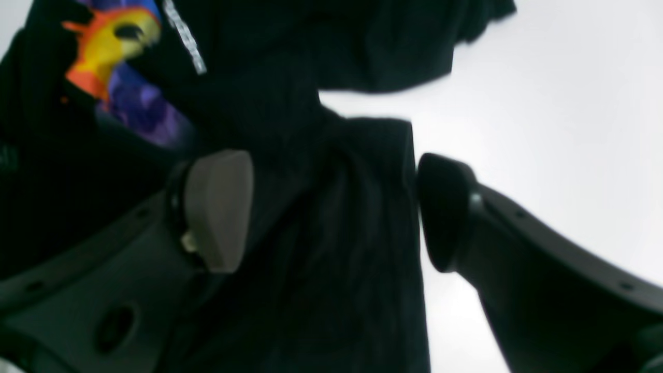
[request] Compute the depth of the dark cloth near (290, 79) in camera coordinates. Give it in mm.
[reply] 221mm
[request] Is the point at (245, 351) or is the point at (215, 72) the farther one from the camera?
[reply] the point at (215, 72)
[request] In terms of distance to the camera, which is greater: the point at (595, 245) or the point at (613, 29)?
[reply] the point at (613, 29)
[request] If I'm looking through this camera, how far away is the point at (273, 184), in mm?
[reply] 203mm
